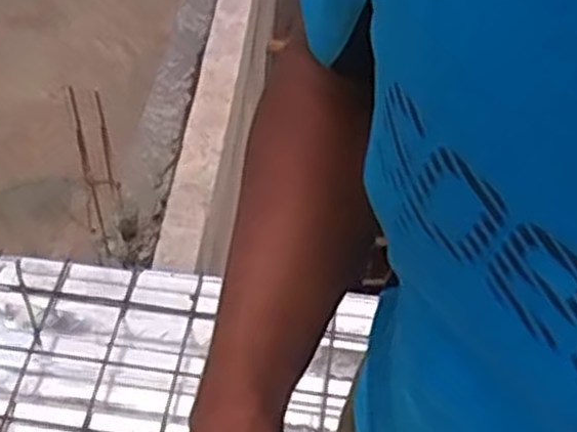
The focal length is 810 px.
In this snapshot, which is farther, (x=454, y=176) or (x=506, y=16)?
(x=454, y=176)

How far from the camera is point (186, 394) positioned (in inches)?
65.96

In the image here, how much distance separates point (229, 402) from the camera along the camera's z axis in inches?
15.76

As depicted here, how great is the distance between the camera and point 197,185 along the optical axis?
2150mm

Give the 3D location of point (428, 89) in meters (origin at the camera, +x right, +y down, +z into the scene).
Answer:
(0.049, -0.044, 0.284)

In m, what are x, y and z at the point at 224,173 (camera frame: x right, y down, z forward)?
(-0.177, -0.117, 2.253)

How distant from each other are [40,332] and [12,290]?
0.134m

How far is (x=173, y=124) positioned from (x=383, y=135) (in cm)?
245.9

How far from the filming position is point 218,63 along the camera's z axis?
8.201 ft

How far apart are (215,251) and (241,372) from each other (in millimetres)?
1585

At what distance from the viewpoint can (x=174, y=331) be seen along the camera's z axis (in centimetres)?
177.6

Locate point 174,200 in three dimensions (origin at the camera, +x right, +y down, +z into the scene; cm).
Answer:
(-30.0, -4.1, 213.4)

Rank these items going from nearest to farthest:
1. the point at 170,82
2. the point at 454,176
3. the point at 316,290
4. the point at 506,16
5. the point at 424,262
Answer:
the point at 506,16 < the point at 454,176 < the point at 424,262 < the point at 316,290 < the point at 170,82

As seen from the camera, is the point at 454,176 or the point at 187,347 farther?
the point at 187,347

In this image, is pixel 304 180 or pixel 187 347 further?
pixel 187 347

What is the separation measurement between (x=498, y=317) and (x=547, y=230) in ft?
0.153

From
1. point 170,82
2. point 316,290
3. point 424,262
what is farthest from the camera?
point 170,82

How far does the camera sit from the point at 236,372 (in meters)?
0.410

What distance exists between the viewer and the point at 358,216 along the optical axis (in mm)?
471

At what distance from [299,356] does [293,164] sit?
0.358 ft

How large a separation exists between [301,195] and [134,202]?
195.4cm

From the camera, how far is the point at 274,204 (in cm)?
46.1

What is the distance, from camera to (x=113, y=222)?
7.048 ft
